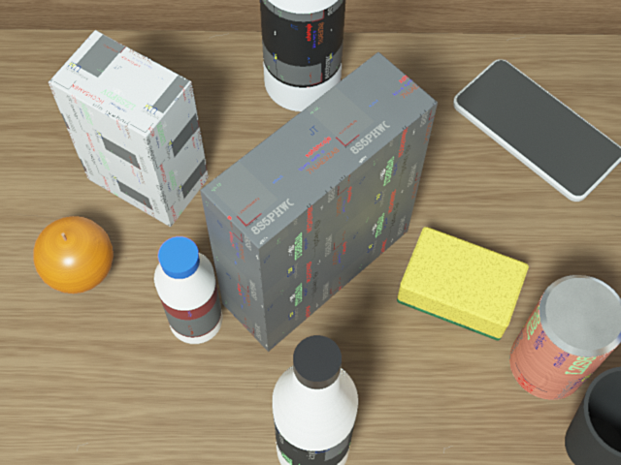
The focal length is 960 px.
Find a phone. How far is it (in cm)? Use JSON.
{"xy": [539, 130], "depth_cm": 92.3}
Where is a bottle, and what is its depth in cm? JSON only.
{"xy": [314, 406], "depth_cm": 62.8}
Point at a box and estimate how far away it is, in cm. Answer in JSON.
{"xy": [318, 199], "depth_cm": 65.6}
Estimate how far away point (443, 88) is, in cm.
95.3
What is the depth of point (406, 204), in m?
0.818
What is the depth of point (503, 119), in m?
0.928
